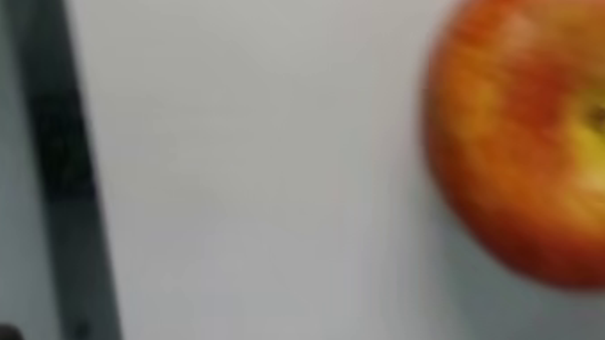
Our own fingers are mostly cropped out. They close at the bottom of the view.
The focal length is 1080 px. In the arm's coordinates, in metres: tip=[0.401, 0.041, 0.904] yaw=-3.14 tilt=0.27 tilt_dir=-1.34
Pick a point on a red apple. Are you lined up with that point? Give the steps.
Red apple: pixel (589, 116)
Where the gripper would land: (459, 131)
Offset right in the picture ~ 0.027 m
Offset up in the picture ~ 0.004 m
Picture right, in the arm's axes = (cos(yaw), sin(yaw)) = (cos(-3.14), sin(-3.14)) = (-1.000, -0.002)
Picture up, in the arm's axes = (-sin(yaw), cos(yaw)) = (0.002, -1.000)
Move = offset right * picture right + offset up * picture up = 0.027 * (-1.000, -0.002) + 0.004 * (0.002, -1.000) = (-0.027, -0.004) m
Goal = tip + move = (0.401, 0.041) + (-0.027, -0.004) = (0.374, 0.037) m
Distance to move = sqrt((-0.027)**2 + (-0.004)**2) = 0.027 m
Lined up (within 0.02 m)? 0.027 >= 0.02, so no
